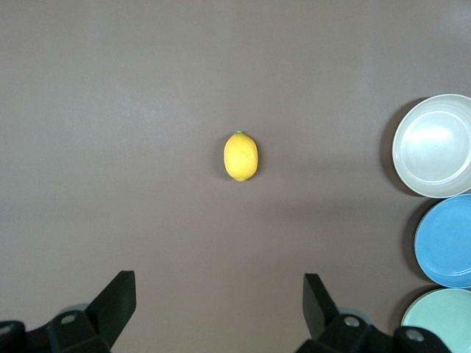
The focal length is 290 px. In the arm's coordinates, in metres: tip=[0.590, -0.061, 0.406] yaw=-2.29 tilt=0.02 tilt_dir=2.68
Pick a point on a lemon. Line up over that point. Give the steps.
Lemon: pixel (241, 154)
Where the gripper would land: (231, 189)
Offset right in the image ~ 0.019 m
Offset up in the image ~ 0.071 m
Image right, in the arm's axes = (cos(yaw), sin(yaw)) = (cos(-2.29), sin(-2.29)) = (-0.659, -0.752)
Image up, in the arm's axes = (-sin(yaw), cos(yaw)) = (0.752, -0.659)
Move = offset right * image right + offset up * image up = 0.019 * (-0.659, -0.752) + 0.071 * (0.752, -0.659) = (0.041, -0.061) m
New position = tip + move = (0.590, -0.061) + (0.041, -0.061) = (0.631, -0.122) m
Distance to move = sqrt(0.041**2 + (-0.061)**2) = 0.073 m
Lined up before moving (within 0.02 m)? 0.073 >= 0.02, so no
